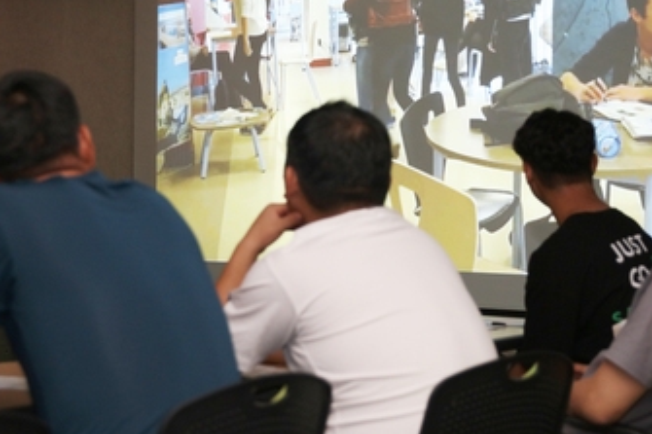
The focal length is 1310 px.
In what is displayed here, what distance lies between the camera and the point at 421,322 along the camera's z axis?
7.74ft

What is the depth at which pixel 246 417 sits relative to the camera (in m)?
1.94

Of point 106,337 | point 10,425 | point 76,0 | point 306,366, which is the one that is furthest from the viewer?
point 76,0

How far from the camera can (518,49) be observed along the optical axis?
6282mm

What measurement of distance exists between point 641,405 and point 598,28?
12.0 ft

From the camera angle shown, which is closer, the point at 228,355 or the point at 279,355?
the point at 228,355

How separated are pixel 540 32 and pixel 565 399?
13.3 feet

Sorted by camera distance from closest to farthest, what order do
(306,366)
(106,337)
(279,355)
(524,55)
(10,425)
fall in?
(10,425), (106,337), (306,366), (279,355), (524,55)

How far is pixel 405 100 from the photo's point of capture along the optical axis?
6608 millimetres

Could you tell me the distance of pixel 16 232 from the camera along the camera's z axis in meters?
2.00

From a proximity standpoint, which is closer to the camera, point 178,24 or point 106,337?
point 106,337

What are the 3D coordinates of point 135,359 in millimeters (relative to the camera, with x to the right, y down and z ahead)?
(-293, 218, 2000)

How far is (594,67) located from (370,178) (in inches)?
150

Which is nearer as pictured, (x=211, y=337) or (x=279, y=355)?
(x=211, y=337)

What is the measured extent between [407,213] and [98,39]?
223cm

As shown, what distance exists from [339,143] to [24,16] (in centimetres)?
573

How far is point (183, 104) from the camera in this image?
23.8ft

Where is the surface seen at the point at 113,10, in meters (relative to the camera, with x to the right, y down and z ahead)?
(-1.22, -1.18, 7.46)

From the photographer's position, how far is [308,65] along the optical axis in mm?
6871

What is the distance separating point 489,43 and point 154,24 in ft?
6.55

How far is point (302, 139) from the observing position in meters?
2.50

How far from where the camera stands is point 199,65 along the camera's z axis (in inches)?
284

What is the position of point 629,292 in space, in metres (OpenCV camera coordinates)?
(0.71, 0.18, 3.10)
